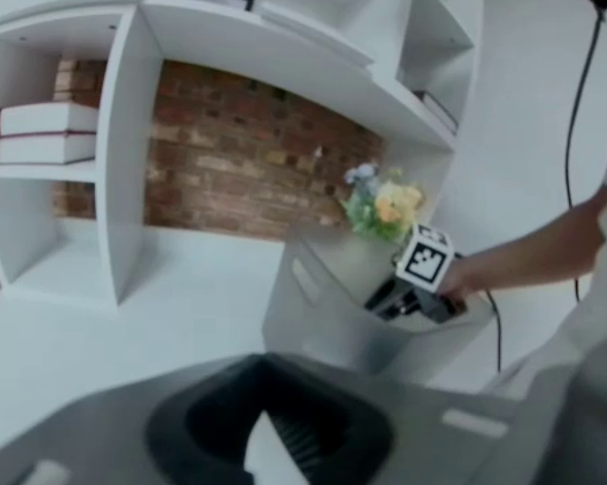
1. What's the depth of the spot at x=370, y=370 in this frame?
6.8 inches
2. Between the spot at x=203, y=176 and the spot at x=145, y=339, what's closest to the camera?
the spot at x=145, y=339
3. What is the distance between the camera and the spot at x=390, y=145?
25.9 inches
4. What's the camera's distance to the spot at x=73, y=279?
10.2 inches
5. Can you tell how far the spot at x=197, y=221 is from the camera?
22.5 inches
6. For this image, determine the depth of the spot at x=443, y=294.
12.1 inches
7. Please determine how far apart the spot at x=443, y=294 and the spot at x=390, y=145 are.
21.3 inches
